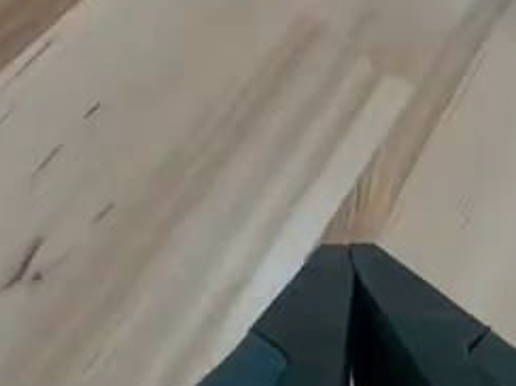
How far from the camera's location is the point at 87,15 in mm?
183

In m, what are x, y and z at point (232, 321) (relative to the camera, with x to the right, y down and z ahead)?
(-0.006, 0.029, 0.160)

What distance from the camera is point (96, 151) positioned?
0.169 metres

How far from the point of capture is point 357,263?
0.315ft

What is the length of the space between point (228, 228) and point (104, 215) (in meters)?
0.029

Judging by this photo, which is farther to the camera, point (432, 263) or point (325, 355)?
point (432, 263)

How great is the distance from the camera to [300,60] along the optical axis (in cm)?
19.2

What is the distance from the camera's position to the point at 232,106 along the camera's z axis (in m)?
0.182

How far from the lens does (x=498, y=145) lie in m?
0.196

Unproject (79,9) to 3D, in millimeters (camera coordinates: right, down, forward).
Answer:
(-47, -49, 184)

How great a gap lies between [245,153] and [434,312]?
104mm

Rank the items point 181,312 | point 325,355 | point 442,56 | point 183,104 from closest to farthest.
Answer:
point 325,355 < point 181,312 < point 183,104 < point 442,56

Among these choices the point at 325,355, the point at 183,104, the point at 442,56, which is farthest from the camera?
the point at 442,56

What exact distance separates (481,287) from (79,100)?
0.370 ft

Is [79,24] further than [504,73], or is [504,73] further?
[504,73]

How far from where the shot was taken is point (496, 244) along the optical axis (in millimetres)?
183

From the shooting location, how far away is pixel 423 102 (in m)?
0.196

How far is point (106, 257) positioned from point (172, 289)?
0.055 feet

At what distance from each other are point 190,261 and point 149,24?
67mm

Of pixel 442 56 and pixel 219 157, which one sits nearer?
pixel 219 157

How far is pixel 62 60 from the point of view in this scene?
0.176 meters

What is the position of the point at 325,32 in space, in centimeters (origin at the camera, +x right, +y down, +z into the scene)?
(2.0, -4.7, 19.8)

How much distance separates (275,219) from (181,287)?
0.029 m
